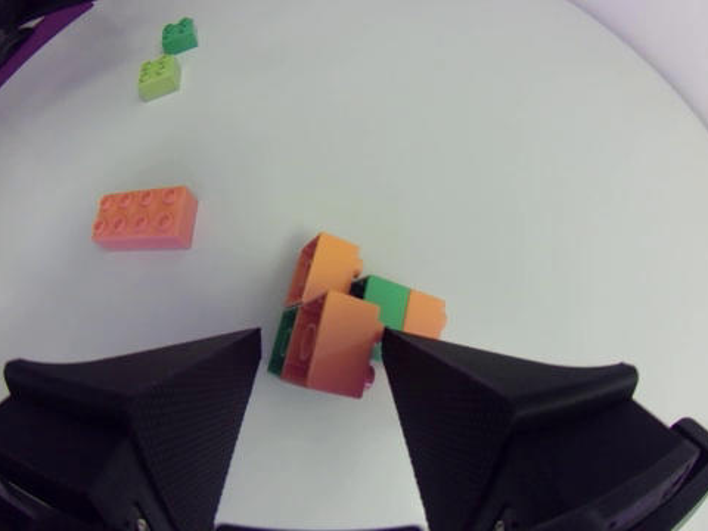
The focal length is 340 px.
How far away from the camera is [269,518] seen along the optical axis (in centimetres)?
13.0

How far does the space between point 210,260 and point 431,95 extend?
18.6 cm

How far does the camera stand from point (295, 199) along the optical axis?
18.5cm

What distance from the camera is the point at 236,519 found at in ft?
0.422

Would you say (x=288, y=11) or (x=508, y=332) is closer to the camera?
(x=508, y=332)

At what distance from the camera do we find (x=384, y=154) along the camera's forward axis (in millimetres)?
196

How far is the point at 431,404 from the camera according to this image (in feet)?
0.286

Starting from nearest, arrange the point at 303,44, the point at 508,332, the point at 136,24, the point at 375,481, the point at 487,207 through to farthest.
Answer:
the point at 375,481
the point at 508,332
the point at 487,207
the point at 303,44
the point at 136,24

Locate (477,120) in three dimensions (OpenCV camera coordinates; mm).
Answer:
(88, -100, 209)

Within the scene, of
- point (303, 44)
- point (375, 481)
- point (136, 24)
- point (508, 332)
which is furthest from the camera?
point (136, 24)

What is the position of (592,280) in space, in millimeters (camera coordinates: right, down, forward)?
(152, 12, 175)

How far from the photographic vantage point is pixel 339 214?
0.598ft

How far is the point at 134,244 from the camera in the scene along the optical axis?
0.536ft

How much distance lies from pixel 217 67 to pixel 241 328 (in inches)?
8.28

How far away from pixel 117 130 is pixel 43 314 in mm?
154

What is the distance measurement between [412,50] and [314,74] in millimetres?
86

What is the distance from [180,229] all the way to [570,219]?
237 mm

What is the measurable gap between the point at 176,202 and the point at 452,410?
0.535 ft

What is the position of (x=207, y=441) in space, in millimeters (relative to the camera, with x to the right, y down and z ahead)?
(-42, 53, 83)

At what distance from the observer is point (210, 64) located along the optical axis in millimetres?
224

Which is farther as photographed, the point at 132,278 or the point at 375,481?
the point at 132,278

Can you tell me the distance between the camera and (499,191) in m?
0.191

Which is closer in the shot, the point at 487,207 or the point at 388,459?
the point at 388,459
